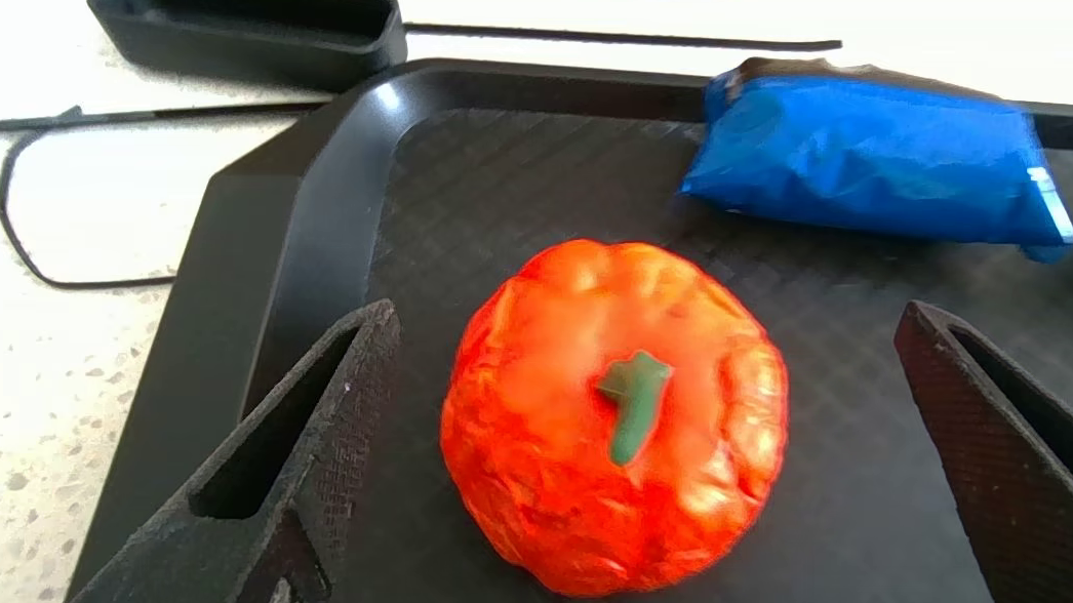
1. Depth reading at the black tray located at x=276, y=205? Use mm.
184
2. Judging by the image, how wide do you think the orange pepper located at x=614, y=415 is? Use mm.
74
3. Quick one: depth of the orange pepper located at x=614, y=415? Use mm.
129
